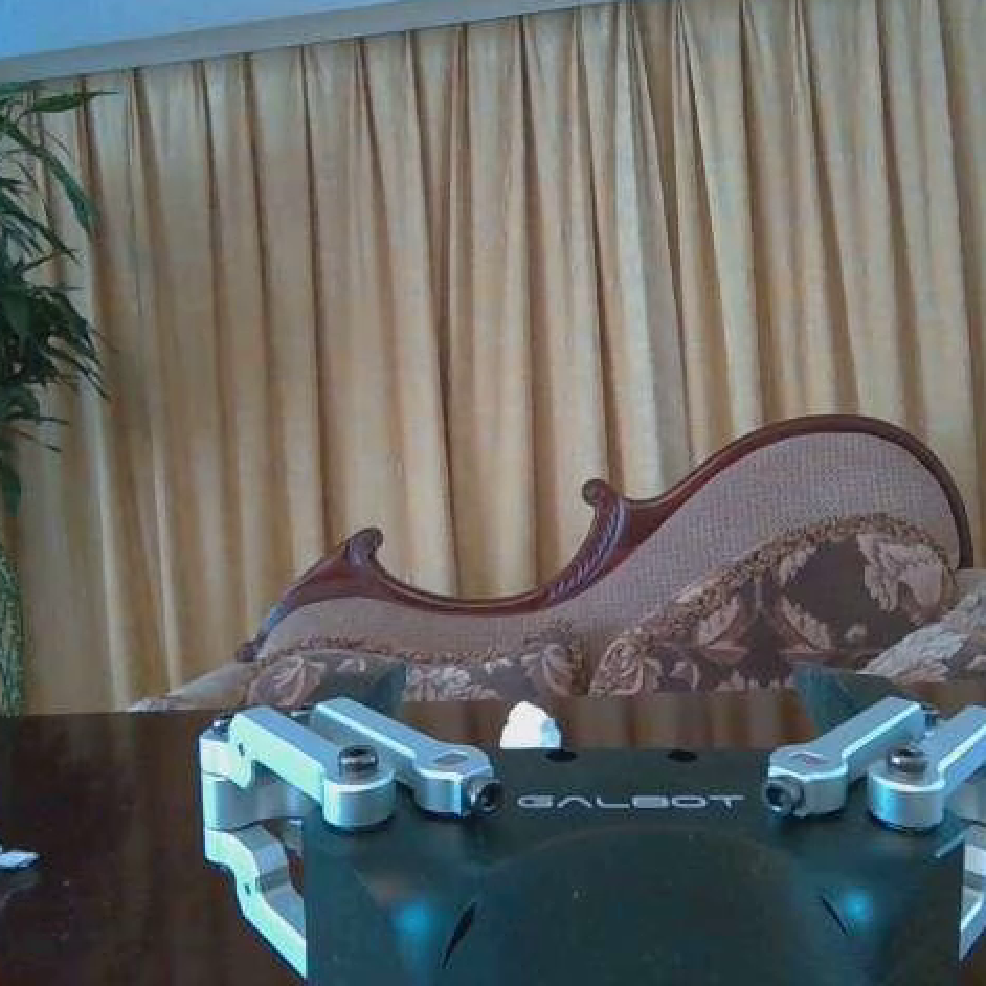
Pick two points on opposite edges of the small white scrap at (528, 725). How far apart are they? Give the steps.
Physical size ≈ 3.6 cm
Opposite edges: (505, 725), (557, 725)
Apparent size = 557 - 505 = 52 px
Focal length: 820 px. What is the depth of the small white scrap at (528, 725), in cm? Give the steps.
Depth = focal length × physical size / apparent size = 820 × 3.6 / 52 = 56.8 cm
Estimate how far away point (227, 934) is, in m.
0.379
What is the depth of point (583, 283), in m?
2.378
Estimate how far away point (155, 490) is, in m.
2.542
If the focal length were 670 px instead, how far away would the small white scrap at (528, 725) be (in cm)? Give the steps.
Depth = focal length × physical size / apparent size = 670 × 3.6 / 52 = 46.4 cm
